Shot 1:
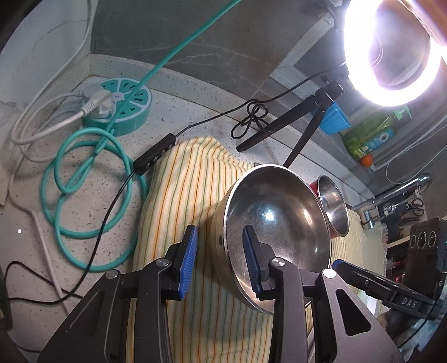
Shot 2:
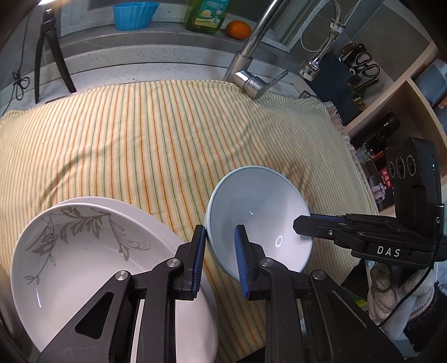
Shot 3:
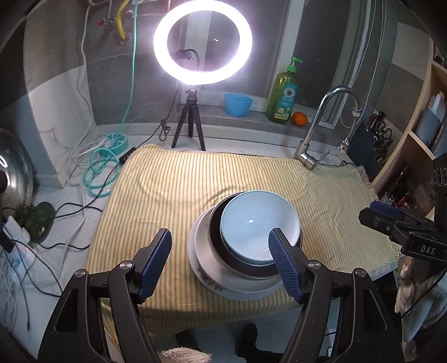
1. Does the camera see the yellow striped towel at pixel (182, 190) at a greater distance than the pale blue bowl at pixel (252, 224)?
yes
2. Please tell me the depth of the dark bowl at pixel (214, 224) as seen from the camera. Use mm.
236 millimeters
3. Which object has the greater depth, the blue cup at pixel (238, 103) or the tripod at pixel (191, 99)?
the blue cup
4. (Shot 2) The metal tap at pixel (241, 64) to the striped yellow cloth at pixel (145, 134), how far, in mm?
224 millimeters
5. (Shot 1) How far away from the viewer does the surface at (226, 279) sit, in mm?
114 millimeters
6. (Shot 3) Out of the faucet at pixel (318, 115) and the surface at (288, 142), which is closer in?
the faucet at pixel (318, 115)
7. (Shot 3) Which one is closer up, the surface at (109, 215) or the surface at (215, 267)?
the surface at (215, 267)
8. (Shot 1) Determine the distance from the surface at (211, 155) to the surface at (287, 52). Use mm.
224 millimeters
